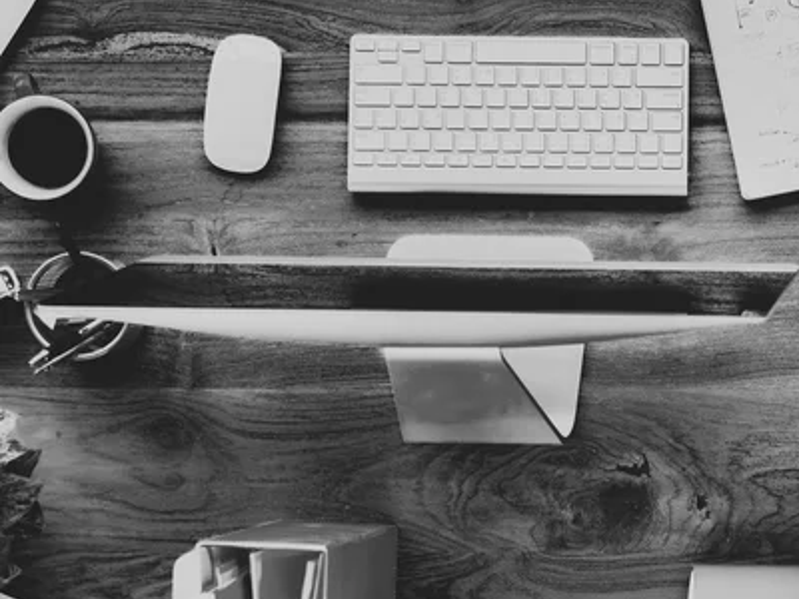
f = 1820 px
the computer monitor at pixel x=440, y=318 to the monitor stand at pixel x=486, y=370 dist (feet) = 1.0
longer object the white keyboard at pixel x=518, y=116 vs the computer monitor at pixel x=440, y=318 = computer monitor
the monitor stand at pixel x=486, y=370 or the computer monitor at pixel x=440, y=318 nearer camera = computer monitor
width of the monitor stand at pixel x=486, y=370 (feet) = 0.6
the white keyboard at pixel x=518, y=116 depth (feet) = 5.0
